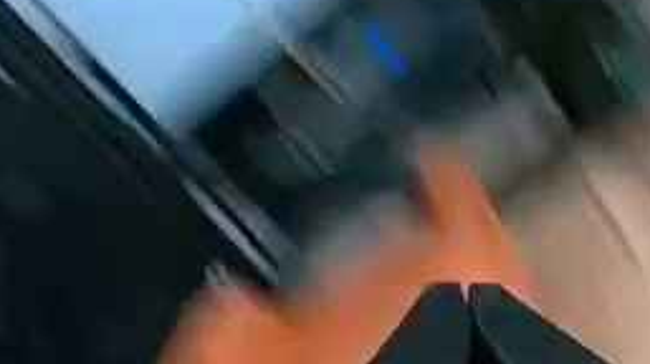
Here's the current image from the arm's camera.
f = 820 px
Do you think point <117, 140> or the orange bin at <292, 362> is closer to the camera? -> orange bin at <292, 362>
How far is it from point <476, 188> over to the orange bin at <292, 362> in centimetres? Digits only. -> 17.7
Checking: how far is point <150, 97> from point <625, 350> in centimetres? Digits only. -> 314.6
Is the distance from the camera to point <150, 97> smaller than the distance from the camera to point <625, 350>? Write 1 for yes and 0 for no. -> 0
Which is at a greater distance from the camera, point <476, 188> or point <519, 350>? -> point <476, 188>
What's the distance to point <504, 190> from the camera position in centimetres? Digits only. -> 74.0
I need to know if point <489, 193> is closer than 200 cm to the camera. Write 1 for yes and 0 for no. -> 1
